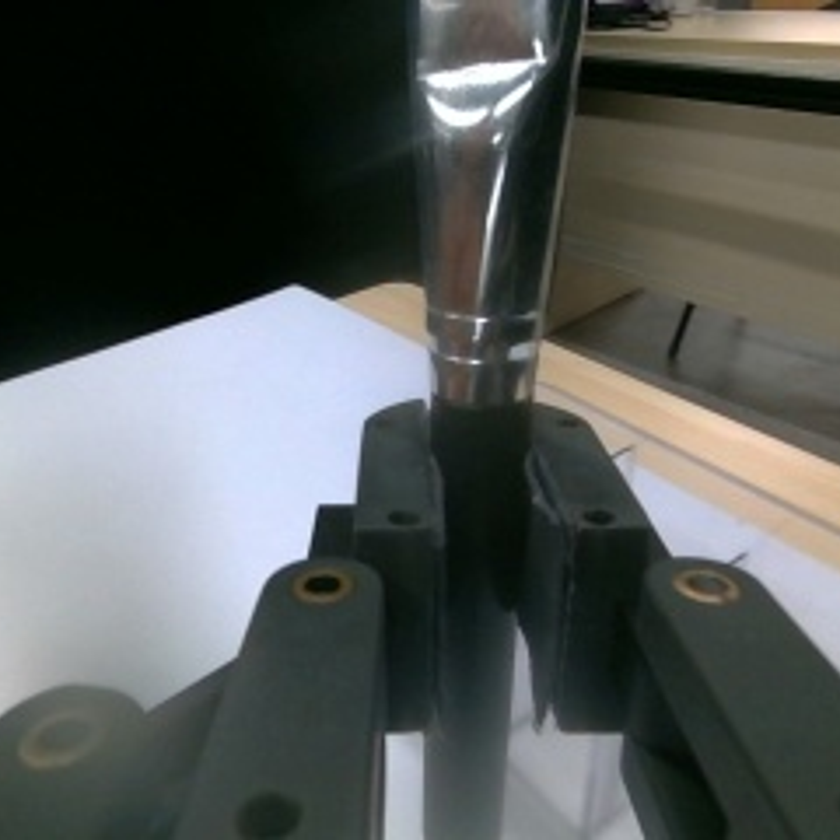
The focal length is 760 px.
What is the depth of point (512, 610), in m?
0.086
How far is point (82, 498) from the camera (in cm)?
38.0
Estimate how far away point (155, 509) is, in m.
0.369
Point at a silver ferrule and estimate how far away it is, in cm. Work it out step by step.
Location: (495, 47)
Edges: (421, 203), (558, 203)
Span in pixels = 558 - 421 = 137 px
Actual span ≈ 1.3 cm
Distance from the camera = focal length * actual span / span in pixels = 760 * 1.3 / 137 = 7.2 cm
